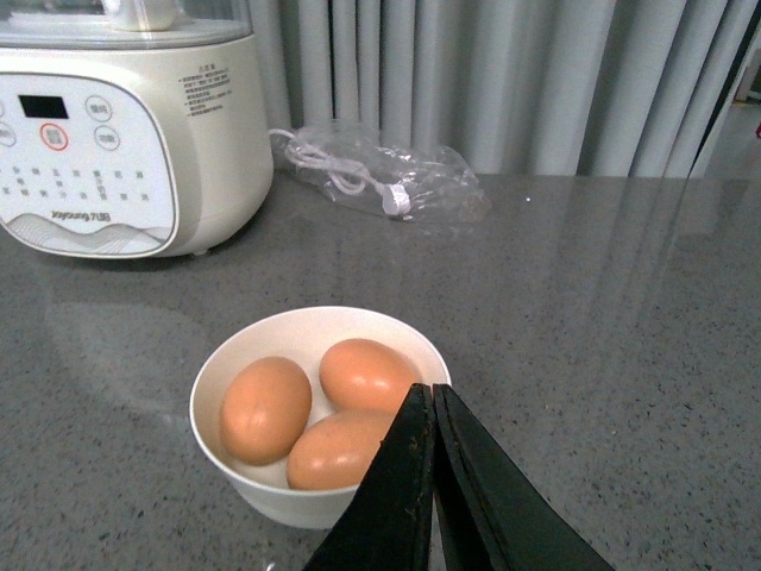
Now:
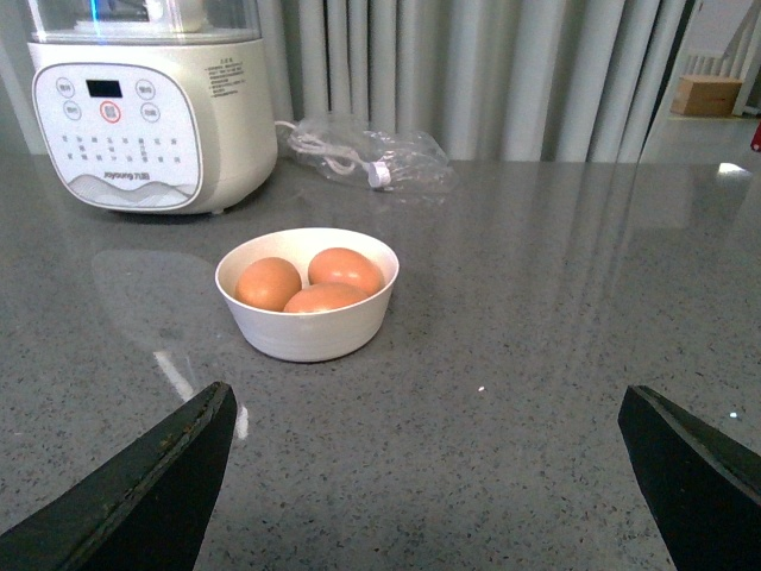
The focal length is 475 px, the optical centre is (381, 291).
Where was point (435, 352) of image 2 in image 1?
hidden
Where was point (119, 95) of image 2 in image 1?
[64, 116]
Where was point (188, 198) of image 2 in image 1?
[161, 243]
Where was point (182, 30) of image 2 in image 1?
[148, 27]
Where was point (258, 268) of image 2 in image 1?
[250, 383]
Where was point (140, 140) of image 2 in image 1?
[96, 173]
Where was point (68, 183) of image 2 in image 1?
[6, 224]
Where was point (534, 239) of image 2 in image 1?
[595, 294]
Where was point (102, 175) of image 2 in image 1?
[50, 215]
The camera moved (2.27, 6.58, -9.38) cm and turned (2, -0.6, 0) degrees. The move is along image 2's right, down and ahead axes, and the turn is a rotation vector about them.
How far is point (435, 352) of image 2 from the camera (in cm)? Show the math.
In image 1: hidden, so can't triangulate
Depth by eye ≈ 31.0 cm
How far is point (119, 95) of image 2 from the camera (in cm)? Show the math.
In image 1: (64, 116)
Lens distortion: small
Corrected for the turn = (64, 116) rotated by (-2, 0.6, 0) degrees = (75, 136)
Disparity in x = 75 - 119 = -44 px
Pixels from centre = 75 - 381 = -306 px
Depth = (focal length · move right - pixels from centre · move ahead) / disparity = (475 · 2.27 - (-306) · (-9.38)) / (-44) = (1078.25 - 2870.28) / (-44) = -1792.03 / (-44) = 40.7 cm
